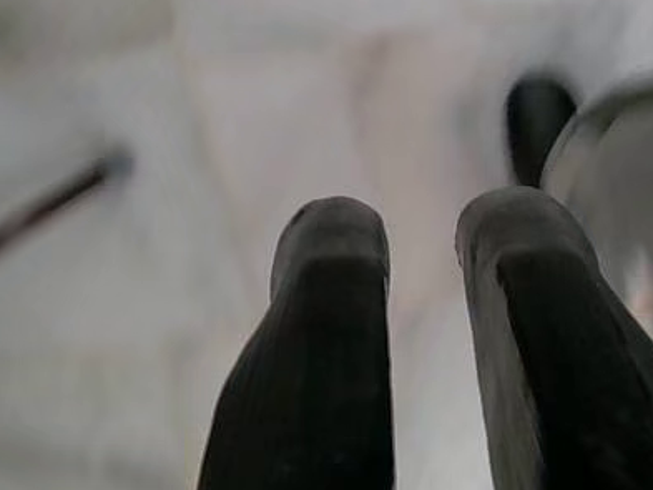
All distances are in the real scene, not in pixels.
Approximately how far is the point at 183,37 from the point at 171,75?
37 millimetres

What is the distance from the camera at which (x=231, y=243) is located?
2.136 feet

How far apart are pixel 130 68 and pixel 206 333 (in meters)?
0.264

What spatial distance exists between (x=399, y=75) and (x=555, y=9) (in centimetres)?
14.6

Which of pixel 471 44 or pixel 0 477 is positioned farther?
pixel 0 477

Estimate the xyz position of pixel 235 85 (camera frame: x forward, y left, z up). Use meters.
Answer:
(0.618, 0.083, 0.147)

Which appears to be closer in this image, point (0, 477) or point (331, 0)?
point (331, 0)

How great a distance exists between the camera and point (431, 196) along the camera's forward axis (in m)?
0.605

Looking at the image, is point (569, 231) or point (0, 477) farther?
point (0, 477)

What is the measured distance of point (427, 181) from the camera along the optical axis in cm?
60.3

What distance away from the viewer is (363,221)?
8.5 centimetres

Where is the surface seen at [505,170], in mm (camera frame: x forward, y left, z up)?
(589, -160, 66)

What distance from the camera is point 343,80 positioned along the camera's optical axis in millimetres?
598

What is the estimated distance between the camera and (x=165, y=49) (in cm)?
62.4

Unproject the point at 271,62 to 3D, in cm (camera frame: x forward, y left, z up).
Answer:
(60.7, 4.9, 16.6)

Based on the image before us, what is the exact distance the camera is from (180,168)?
0.646 metres

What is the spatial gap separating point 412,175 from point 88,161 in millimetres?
317

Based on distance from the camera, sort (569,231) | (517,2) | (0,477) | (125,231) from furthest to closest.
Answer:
(0,477) → (125,231) → (517,2) → (569,231)

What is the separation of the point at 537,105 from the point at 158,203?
14.31 inches

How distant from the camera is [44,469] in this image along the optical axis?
0.841 metres

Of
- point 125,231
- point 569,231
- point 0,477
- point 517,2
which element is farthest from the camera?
point 0,477

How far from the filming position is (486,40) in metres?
0.569

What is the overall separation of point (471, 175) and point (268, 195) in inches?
7.39
